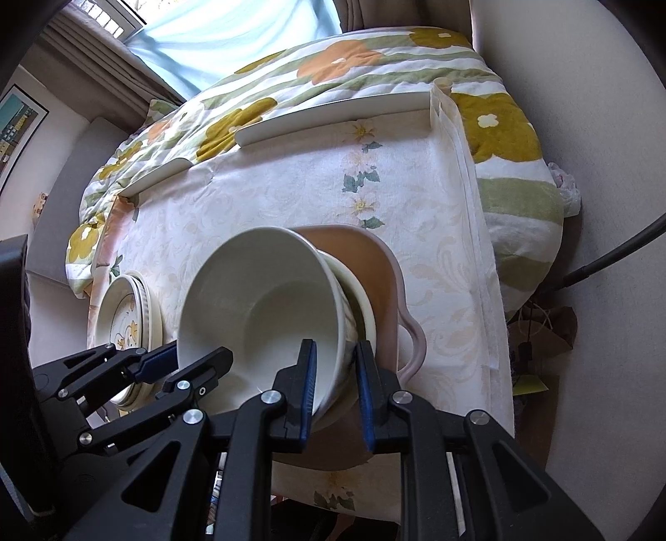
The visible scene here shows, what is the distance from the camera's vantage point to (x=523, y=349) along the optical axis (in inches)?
20.49

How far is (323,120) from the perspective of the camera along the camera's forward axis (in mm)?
252

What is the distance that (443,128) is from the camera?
7.04 inches

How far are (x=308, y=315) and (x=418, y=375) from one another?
90mm

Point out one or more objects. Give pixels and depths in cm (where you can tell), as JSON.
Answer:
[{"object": "pink-brown handled dish", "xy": [366, 254]}, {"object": "white bowl", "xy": [258, 316], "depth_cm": 16.0}, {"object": "smaller cream bowl", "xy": [363, 302], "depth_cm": 11.9}, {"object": "flowered quilt", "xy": [333, 71], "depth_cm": 57.7}]

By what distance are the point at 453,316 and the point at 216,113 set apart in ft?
3.291

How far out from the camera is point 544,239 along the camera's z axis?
1.013 ft

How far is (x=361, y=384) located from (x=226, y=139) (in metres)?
0.794

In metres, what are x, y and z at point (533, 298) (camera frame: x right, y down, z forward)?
(0.424, 0.030, 0.423)

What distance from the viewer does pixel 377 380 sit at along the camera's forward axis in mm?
82

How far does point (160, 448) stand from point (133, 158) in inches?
52.53

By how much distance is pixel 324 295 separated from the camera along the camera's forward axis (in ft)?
0.452

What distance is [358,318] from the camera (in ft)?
0.389

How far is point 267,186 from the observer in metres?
0.263

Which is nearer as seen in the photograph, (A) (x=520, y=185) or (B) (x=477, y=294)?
(B) (x=477, y=294)

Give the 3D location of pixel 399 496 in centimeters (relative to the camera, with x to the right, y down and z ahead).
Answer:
(4.9, 16.0, 13.9)

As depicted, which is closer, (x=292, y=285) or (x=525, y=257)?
(x=292, y=285)

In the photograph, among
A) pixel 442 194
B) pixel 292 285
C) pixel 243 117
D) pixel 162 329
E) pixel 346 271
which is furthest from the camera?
pixel 243 117
